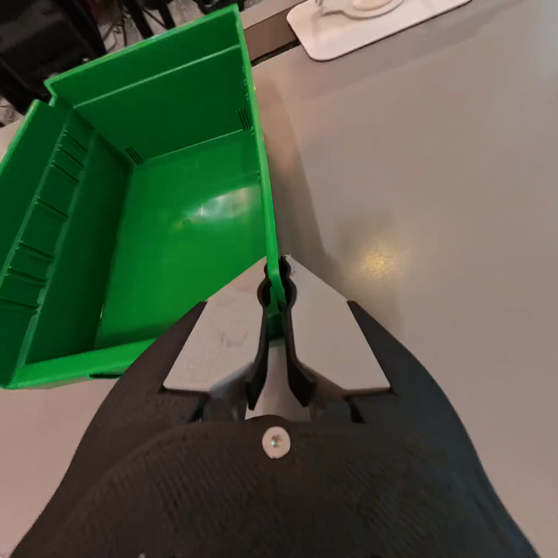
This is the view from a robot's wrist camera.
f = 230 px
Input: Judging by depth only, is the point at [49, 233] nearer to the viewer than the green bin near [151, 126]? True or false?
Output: True
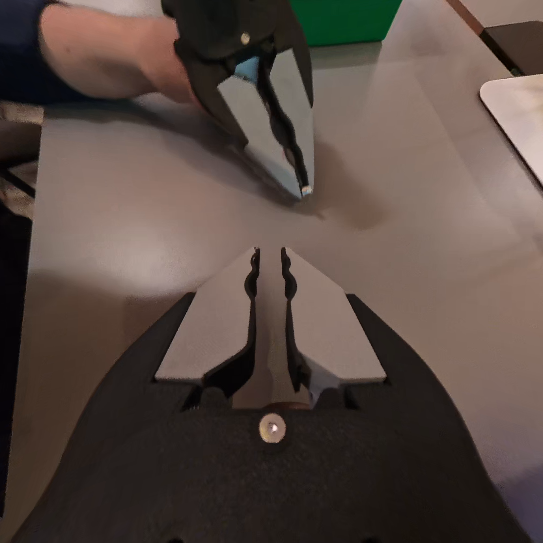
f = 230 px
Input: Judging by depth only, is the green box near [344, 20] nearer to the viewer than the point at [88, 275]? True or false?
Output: False
